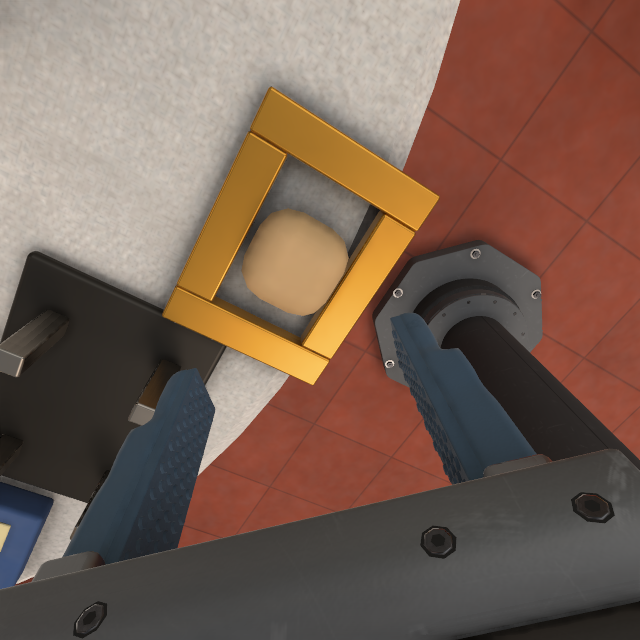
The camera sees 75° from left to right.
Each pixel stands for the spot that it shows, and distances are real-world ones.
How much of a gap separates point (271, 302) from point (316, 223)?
2.18 inches

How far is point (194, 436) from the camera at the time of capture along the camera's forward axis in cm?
13.4

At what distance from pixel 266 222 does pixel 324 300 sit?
59mm

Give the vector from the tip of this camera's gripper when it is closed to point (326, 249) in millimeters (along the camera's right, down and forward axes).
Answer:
(11, -57, 90)

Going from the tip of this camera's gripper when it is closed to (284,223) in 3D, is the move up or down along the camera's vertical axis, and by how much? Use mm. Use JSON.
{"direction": "up", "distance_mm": 72}

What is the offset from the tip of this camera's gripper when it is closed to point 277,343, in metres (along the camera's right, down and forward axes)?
(-0.023, 0.000, 0.144)

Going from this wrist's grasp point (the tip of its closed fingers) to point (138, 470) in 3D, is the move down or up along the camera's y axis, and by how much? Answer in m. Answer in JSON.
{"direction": "down", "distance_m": 0.022}

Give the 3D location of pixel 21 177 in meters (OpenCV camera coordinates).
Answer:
(-0.183, -0.087, 0.256)

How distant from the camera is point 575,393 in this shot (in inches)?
52.02

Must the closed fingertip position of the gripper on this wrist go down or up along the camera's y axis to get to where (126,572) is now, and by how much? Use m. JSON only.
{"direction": "down", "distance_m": 0.023}

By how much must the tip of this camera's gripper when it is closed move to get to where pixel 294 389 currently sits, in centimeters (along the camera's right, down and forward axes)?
(-6.9, 19.2, 110.5)

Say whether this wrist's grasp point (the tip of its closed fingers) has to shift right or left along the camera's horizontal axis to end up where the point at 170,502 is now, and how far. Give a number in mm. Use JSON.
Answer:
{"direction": "left", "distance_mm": 31}

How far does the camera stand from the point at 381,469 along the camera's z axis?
141.4cm

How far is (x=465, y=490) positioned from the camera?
0.063 meters

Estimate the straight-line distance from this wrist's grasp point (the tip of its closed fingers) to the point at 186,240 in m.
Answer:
0.164

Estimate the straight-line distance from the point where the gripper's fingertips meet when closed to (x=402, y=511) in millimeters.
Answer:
94

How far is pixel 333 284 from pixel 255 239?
0.054 m

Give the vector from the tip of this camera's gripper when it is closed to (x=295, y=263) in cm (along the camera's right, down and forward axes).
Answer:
(-0.7, -4.9, 8.8)

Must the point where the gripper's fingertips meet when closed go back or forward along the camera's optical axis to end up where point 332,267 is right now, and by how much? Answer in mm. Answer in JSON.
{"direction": "forward", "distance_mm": 94}

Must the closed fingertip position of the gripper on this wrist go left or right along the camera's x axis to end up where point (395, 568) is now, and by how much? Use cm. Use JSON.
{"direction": "right", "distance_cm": 1.8}
